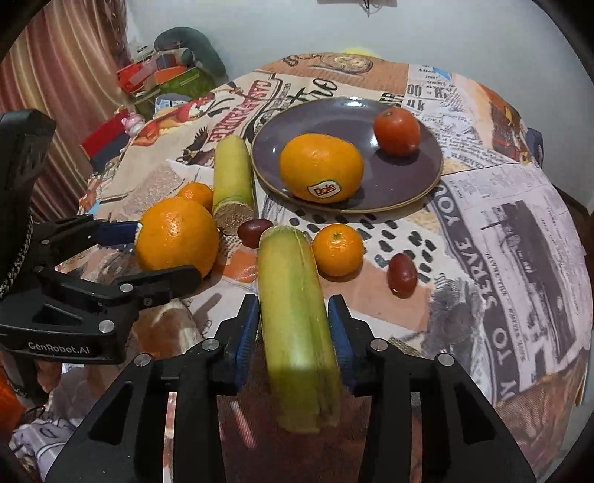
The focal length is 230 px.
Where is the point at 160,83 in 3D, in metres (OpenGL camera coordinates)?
(-0.758, 0.958, -0.935)

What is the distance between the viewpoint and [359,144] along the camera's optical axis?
0.215 m

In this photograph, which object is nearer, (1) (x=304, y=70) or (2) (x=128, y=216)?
(2) (x=128, y=216)

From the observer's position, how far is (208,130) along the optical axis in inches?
11.10

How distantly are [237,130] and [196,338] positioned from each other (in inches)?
9.66

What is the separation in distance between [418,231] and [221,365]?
0.161 meters

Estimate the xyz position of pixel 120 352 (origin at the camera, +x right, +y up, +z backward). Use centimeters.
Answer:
(-6.6, -4.1, -6.4)

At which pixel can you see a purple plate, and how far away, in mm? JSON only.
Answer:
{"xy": [405, 178], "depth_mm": 176}

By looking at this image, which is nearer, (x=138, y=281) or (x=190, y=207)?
(x=138, y=281)

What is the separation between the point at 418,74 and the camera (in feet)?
1.138

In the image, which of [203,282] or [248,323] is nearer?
[248,323]

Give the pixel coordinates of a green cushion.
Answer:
(210,54)

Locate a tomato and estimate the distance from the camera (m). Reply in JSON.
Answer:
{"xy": [396, 126], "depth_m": 0.169}

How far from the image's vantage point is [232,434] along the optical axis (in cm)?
9.0

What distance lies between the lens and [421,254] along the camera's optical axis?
0.487 ft

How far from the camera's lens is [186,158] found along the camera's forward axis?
0.258 meters

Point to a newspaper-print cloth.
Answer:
[501,230]

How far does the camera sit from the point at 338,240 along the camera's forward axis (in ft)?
0.441

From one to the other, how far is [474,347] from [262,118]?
33.2cm

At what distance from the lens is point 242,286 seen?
0.489 feet

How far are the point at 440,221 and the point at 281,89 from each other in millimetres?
376
